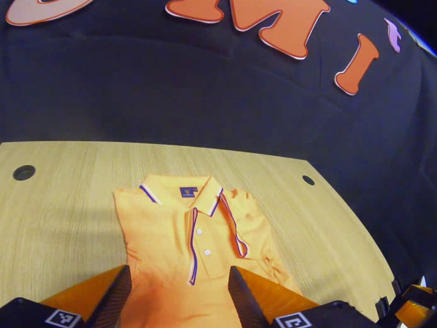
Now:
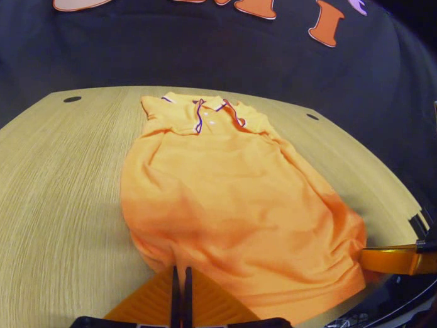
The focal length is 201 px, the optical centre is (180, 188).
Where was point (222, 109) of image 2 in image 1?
[217, 209]
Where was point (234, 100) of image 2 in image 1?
[228, 172]
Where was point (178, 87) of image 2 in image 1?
[158, 145]
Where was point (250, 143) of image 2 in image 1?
hidden
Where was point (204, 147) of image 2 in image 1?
[199, 308]
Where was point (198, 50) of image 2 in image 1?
[191, 96]
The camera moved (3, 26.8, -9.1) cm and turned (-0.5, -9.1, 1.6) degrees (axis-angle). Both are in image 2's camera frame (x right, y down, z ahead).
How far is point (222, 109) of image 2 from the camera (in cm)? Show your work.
Match in image 1: (217, 209)
Lens distortion: too large to triangulate
Depth: about 47.4 cm
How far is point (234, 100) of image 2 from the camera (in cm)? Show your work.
Match in image 1: (228, 172)
Lens distortion: too large to triangulate
Depth: about 58.2 cm
